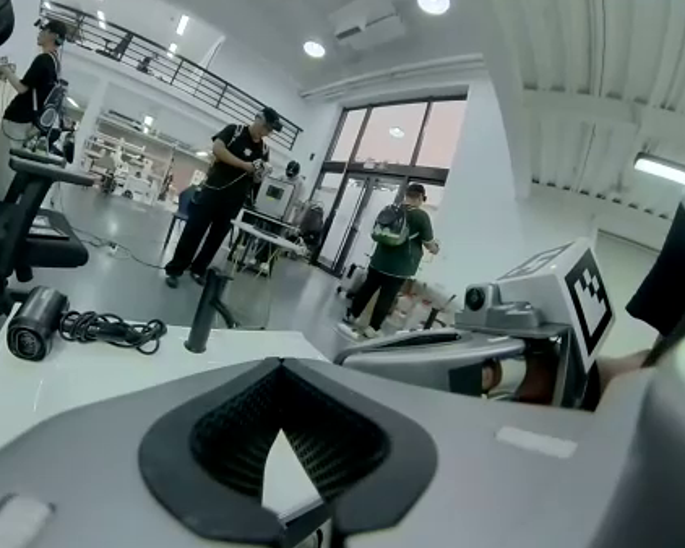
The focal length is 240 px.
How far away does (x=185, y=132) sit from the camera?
383.7 centimetres

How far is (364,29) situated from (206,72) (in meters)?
3.455

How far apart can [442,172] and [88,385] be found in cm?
489.6

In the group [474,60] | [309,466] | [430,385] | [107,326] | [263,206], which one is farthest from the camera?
[474,60]

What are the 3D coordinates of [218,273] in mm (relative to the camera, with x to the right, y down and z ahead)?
(-222, 2, 404)

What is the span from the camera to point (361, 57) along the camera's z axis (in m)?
4.324

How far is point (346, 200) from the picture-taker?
5.362 metres

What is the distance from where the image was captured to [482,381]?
121 millimetres

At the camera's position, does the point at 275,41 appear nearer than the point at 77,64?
No

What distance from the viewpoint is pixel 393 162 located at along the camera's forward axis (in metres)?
4.779

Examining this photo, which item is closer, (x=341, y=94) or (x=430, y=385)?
(x=430, y=385)

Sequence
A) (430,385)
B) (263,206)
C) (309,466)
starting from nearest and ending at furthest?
(309,466) → (430,385) → (263,206)

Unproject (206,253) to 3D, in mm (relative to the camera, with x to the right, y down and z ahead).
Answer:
(-1141, -157, 1854)

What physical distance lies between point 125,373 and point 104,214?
3271 mm

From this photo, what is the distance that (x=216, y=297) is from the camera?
16.16 inches

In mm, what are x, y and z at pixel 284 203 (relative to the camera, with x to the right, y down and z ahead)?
(-630, -798, 2622)

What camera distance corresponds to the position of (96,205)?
7.266 feet

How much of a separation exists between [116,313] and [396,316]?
326.3 centimetres

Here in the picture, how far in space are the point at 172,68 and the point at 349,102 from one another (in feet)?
13.862

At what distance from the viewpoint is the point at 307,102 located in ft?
18.714

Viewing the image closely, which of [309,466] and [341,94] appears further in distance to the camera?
[341,94]

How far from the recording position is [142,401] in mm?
57

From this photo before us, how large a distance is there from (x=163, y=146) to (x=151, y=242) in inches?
124.66
